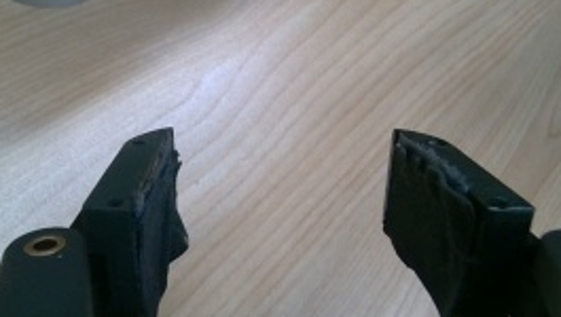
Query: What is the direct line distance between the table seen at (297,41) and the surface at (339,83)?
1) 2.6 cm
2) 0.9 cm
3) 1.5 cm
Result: 1
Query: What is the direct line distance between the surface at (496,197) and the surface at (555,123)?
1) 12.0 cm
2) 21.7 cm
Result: 2
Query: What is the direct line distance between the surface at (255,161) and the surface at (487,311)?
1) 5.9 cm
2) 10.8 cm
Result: 2
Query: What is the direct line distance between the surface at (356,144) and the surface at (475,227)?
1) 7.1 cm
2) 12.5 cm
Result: 2
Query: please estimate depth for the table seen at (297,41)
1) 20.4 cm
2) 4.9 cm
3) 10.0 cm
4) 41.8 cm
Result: 1
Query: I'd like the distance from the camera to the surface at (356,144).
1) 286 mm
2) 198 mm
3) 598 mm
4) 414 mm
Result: 2
